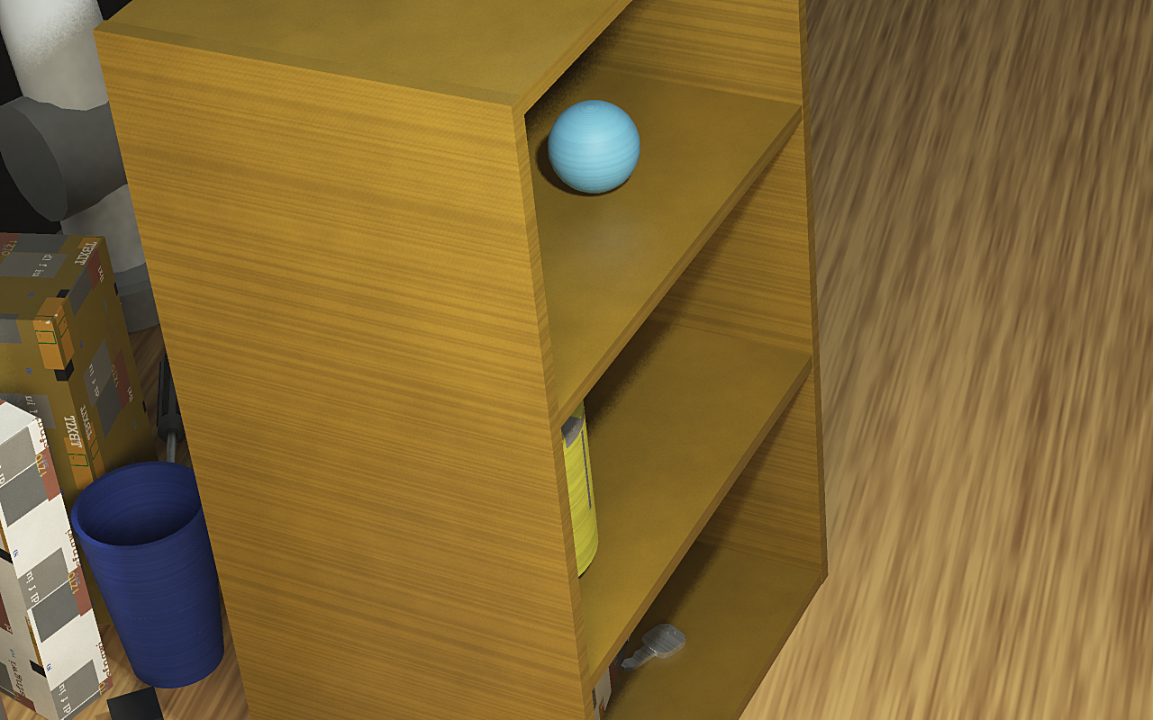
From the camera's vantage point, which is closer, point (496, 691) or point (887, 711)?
point (496, 691)

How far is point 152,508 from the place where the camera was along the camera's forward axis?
4.163ft

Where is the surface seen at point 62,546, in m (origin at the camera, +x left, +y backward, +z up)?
(0.250, -1.213, -0.091)

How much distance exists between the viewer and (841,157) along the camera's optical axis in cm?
162.2

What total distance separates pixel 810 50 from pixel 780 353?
1.888ft

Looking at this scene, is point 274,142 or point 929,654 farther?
point 929,654

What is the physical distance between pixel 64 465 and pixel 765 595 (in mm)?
360

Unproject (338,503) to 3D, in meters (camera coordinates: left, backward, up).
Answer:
(0.099, -1.033, -0.059)

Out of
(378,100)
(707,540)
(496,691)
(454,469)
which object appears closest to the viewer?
(378,100)

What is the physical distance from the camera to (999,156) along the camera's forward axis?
1607 millimetres

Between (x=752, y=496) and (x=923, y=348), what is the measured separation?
21.7cm

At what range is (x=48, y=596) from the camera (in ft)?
3.991

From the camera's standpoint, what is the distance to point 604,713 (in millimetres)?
1218

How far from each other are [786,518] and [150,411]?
408mm

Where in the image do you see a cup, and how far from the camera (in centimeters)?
(157,576), 121.7 centimeters

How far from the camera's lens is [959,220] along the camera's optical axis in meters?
1.551

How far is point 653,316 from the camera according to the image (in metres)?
1.237

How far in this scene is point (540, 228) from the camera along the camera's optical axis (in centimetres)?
105.9
